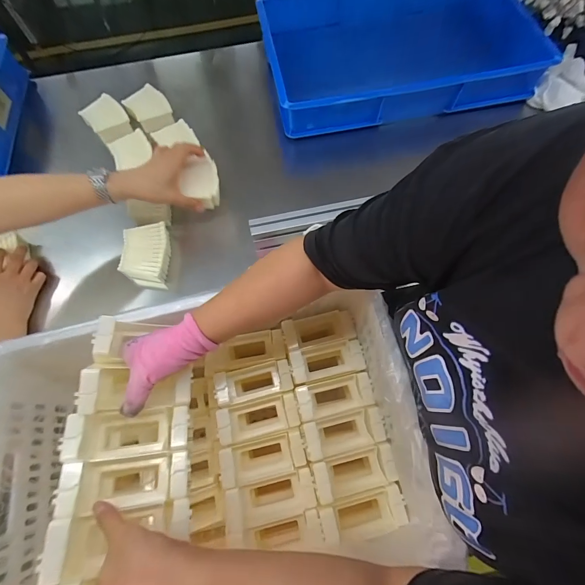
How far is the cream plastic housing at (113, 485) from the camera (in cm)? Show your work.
Edge pixels: (55, 492), (188, 478)
Real size ≈ 15.0 cm
Size in the image = √((188 - 55)² + (492 - 478)²) = 134 px
Focal length ≈ 320 px
Distance from the camera = focal length × real size / size in the image = 320 × 15.0 / 134 = 35.8 cm
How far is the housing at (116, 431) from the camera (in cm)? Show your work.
Edge pixels: (61, 439), (188, 431)
Real size ≈ 15.3 cm
Size in the image = √((188 - 61)² + (439 - 431)²) = 127 px
Distance from the camera = focal length × real size / size in the image = 320 × 15.3 / 127 = 38.6 cm
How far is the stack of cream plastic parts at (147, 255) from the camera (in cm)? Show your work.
Edge pixels: (152, 223), (152, 289)
Real size ≈ 12.5 cm
Size in the image = 289 - 223 = 66 px
Distance from the camera = focal length × real size / size in the image = 320 × 12.5 / 66 = 60.6 cm
